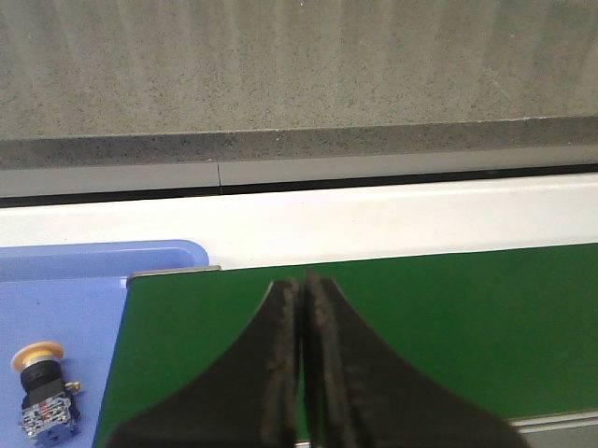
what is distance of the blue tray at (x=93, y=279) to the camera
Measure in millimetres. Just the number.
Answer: 468
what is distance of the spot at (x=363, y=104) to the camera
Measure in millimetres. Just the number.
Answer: 563
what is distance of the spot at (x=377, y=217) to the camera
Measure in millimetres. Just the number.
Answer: 538
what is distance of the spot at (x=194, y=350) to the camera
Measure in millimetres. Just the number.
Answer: 340
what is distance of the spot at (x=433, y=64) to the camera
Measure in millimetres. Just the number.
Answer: 647
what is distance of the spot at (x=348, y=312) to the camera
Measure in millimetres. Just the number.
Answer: 99
